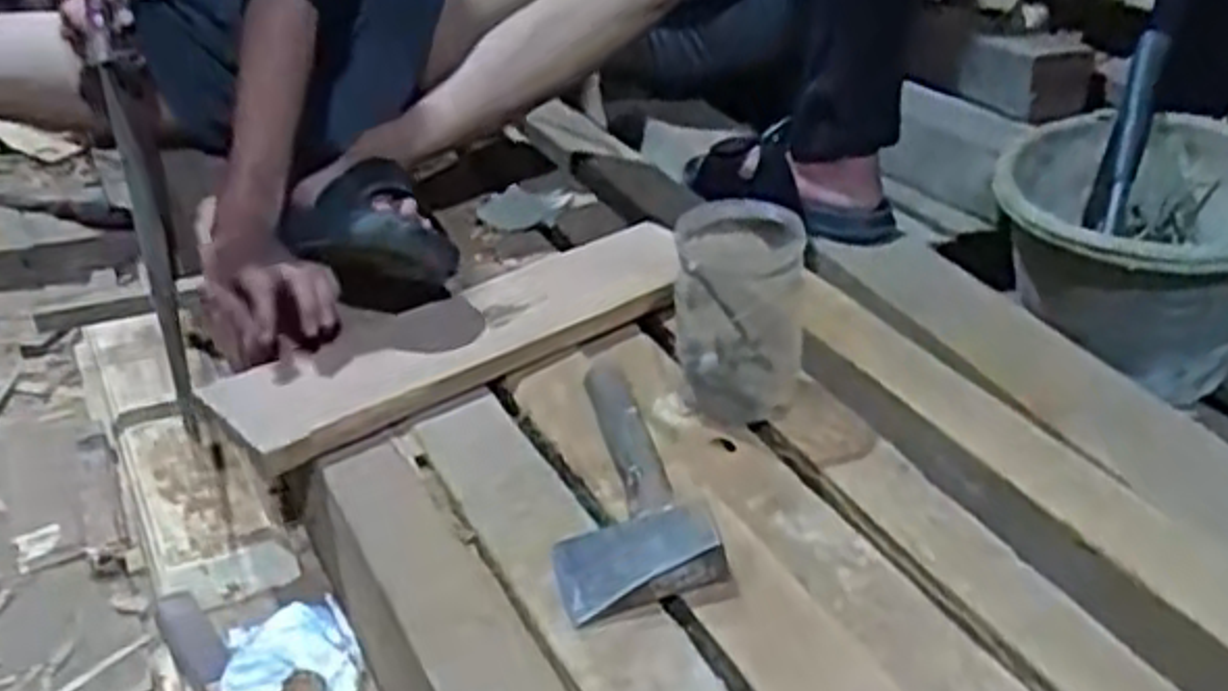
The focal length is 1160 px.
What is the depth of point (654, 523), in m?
0.819
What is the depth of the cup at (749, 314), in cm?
92.1
